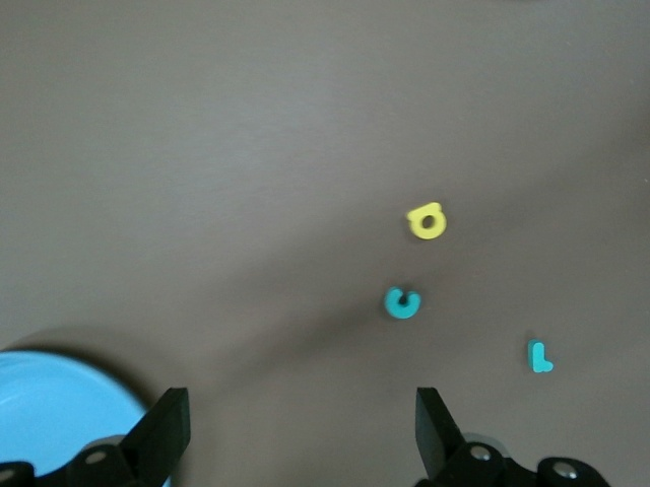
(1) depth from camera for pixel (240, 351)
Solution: 303 millimeters
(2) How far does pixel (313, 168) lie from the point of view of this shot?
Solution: 287 millimeters
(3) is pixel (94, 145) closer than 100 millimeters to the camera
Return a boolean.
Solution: False
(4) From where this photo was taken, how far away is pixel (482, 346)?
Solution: 313 millimeters
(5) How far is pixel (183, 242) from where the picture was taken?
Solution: 289 millimeters
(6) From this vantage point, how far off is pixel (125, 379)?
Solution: 301 millimeters
